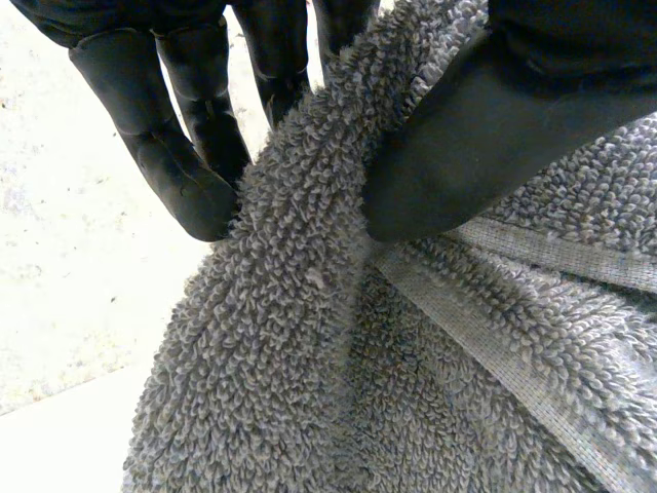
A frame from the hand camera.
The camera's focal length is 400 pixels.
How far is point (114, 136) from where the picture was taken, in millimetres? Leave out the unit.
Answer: 549
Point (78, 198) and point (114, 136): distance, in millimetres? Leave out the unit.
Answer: 98
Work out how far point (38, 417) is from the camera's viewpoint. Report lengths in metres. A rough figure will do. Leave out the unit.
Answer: 0.49
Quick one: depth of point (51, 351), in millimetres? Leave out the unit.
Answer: 541
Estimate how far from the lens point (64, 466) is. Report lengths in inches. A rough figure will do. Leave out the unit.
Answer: 14
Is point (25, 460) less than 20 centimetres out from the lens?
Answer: no
